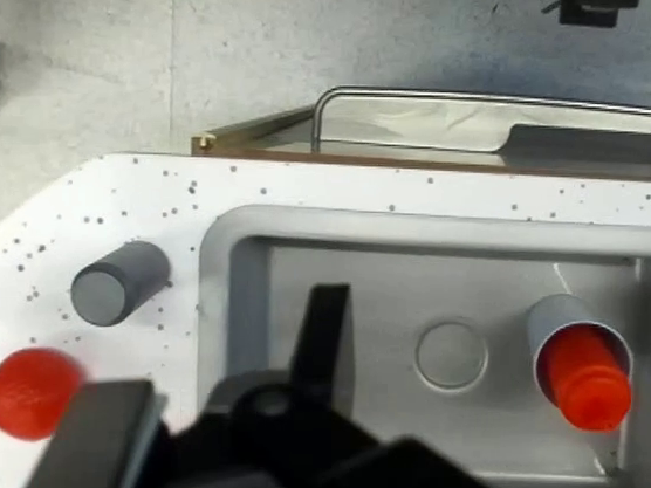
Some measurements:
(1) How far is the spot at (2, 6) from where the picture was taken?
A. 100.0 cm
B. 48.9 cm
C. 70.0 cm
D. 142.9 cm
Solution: A. 100.0 cm
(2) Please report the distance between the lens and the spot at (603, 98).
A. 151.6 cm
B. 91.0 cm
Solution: B. 91.0 cm
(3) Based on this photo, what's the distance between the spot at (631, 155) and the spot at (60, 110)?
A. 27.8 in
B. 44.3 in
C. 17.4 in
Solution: A. 27.8 in
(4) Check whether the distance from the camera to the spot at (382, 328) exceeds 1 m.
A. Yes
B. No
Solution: B. No
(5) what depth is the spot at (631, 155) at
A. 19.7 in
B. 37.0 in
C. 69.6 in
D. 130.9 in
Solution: A. 19.7 in
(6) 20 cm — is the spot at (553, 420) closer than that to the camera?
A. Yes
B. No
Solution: B. No
